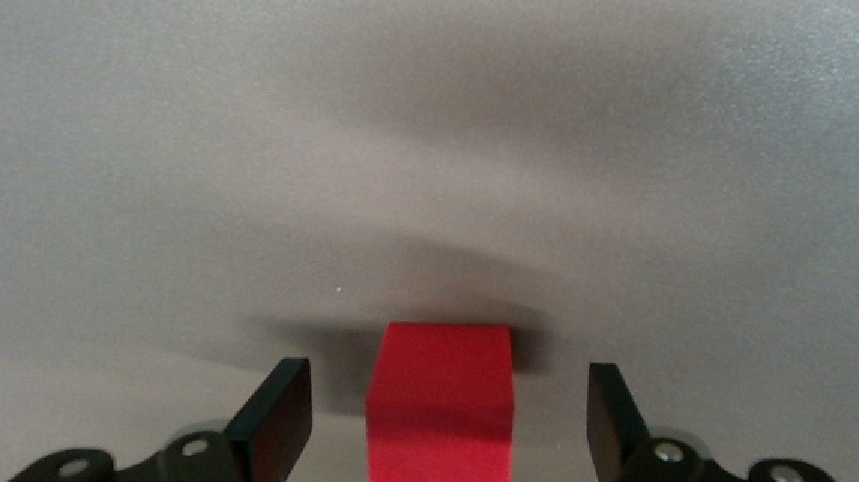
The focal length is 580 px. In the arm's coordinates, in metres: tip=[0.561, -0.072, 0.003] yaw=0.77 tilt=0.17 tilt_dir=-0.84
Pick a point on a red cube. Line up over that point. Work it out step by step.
Red cube: at (443, 422)
Spot straight below the gripper: (448, 408)
Gap right in the picture ≈ 0.002 m
Gap up in the picture ≈ 0.018 m (measured in the arm's xy plane; from this camera angle, the point appears below the landing spot)
Picture right, in the arm's axes = (cos(yaw), sin(yaw)) = (cos(0.77), sin(0.77)) = (0.718, 0.696)
Picture up, in the arm's axes = (-sin(yaw), cos(yaw)) = (-0.696, 0.718)
Move = gap right × picture right + gap up × picture up = 0.002 × (0.718, 0.696) + 0.018 × (-0.696, 0.718) = (-0.011, 0.014) m
Target = tip + move = (0.561, -0.072) + (-0.011, 0.014) = (0.550, -0.058) m
Distance to move = √((-0.011)² + 0.014²) = 0.018 m
Already lined up (within 0.02 m)? 0.018 < 0.02, so yes
